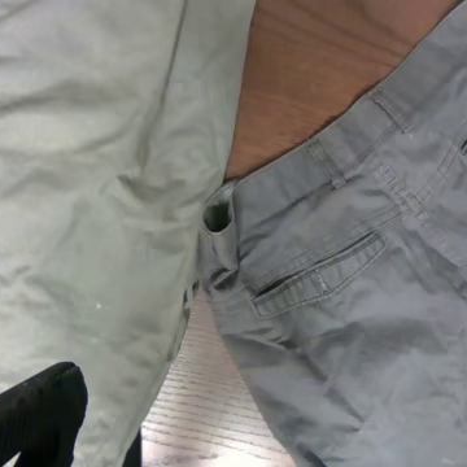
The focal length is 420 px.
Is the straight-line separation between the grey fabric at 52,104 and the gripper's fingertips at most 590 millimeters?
Yes.

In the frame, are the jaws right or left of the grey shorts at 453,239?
left

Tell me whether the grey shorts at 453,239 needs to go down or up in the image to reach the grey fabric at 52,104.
up

